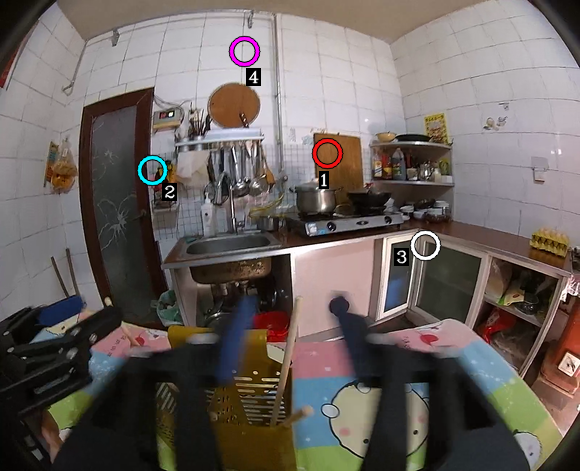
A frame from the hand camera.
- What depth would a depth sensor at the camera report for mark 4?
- 1.27 metres
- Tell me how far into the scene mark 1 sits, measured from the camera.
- 1.64 metres
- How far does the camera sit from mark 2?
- 1.27 metres
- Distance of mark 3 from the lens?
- 1.31 metres
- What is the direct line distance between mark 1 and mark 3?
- 0.99 metres
